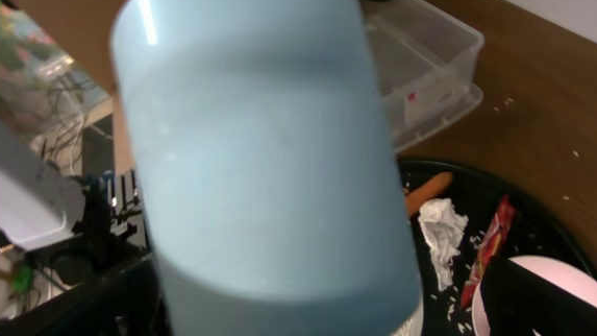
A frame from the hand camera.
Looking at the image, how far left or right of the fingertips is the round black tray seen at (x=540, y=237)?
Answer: 24.6 centimeters right.
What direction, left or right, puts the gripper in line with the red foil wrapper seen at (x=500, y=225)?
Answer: Right.
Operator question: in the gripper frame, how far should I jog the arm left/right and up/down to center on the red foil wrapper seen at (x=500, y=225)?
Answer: 20.9 centimeters right / 16.9 centimeters down.
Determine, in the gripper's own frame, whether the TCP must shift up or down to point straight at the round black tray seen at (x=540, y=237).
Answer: Down.
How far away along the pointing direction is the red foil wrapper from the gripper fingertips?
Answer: 24.1 centimeters.
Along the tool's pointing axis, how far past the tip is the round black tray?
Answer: 22.5 centimeters.
